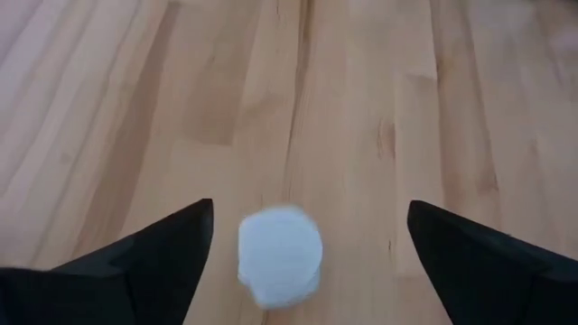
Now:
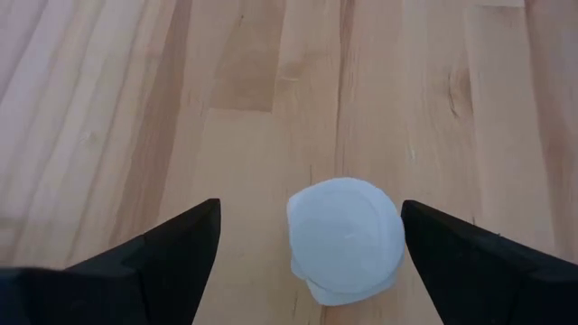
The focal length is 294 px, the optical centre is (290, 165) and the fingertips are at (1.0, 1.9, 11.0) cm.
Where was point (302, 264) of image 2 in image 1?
[246, 273]
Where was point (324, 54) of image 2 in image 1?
[282, 97]
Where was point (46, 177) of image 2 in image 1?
[12, 187]
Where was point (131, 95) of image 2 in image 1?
[104, 119]
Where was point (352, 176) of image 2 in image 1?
[296, 203]
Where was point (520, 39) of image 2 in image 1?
[433, 104]
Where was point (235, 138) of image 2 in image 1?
[198, 165]
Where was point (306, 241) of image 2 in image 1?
[253, 253]
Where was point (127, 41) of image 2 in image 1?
[104, 69]
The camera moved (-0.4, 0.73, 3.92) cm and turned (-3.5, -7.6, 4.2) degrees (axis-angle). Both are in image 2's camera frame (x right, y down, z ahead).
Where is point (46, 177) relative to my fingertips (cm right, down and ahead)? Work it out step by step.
In image 1: (12, 187)
Lens distortion: small
With the camera's turn undone = (12, 187) rotated by (3.5, 7.6, -4.2) degrees = (80, 184)
Parallax in x = 80 - 46 = 34 px
Pixels from centre = 80 - 290 = -210 px
Depth = (focal length * move right - pixels from centre * move ahead) / parallax = (294 * (-0.4) - (-210) * 3.92) / 34 = (-117.6 - (-823.2)) / 34 = 705.6 / 34 = 20.8 cm
Right of the camera ≈ -17.6 cm
Down from the camera ≈ 0.9 cm
Offset = (right, down, depth) - fingertips = (-17.6, 0.9, 20.8) - (1.0, 1.9, 11.0) = (-18.6, -1.0, 9.8) cm
Is that point where the fingertips would close? no
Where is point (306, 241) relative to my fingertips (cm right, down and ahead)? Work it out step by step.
In image 1: (253, 253)
Lens distortion: small
With the camera's turn undone = (253, 253) rotated by (3.5, 7.6, -4.2) degrees = (298, 234)
Parallax in x = 298 - 306 = -8 px, too small to triangulate
Depth by eye ≈ 9.8 cm
Right of the camera = (x - centre x) * depth / focal length = (306 - 290) * 9.8 / 294 = 0.5 cm
Down from the camera = (y - centre y) * depth / focal length = (241 - 165) * 9.8 / 294 = 2.5 cm
Offset = (right, down, depth) - fingertips = (0.5, 2.5, 9.8) - (1.0, 1.9, 11.0) = (-0.5, 0.6, -1.2) cm
Is that point where the fingertips would close? yes
